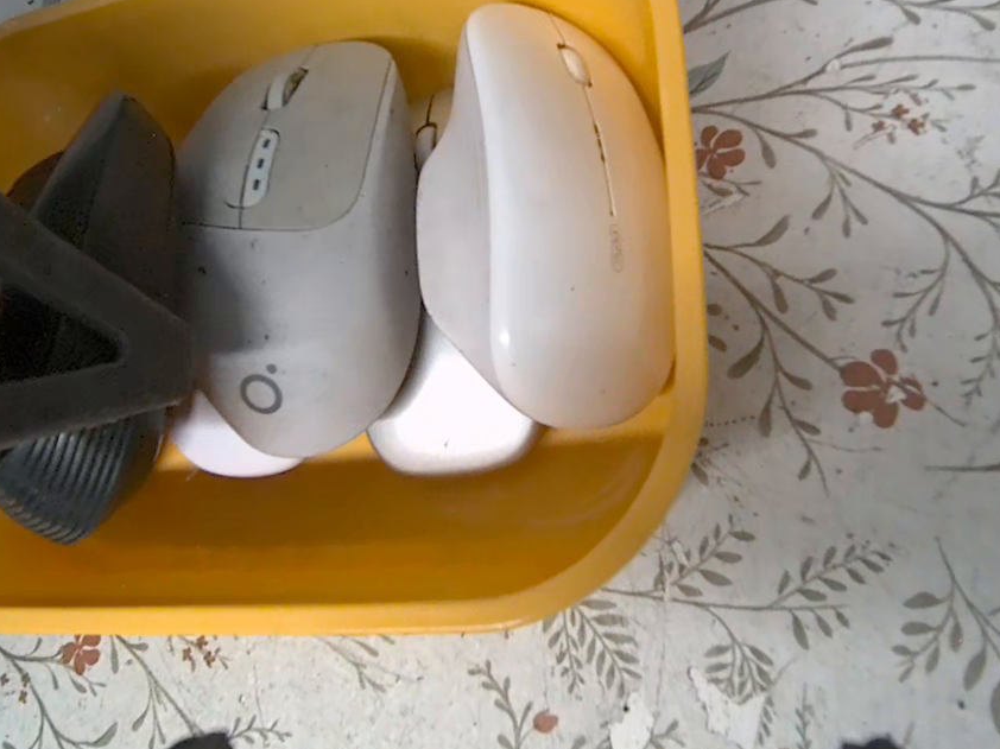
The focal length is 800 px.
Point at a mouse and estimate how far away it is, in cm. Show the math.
Position in the image: (293, 153)
Opposite edges: (290, 53), (308, 456)
Size in the image = sqrt((308 - 290)^2 + (456 - 53)^2) = 403 px
Real size ≈ 10.5 cm
Depth = focal length * real size / size in the image = 800 * 10.5 / 403 = 20.8 cm
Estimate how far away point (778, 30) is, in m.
0.237
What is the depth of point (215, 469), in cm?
24.3
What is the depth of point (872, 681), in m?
0.192
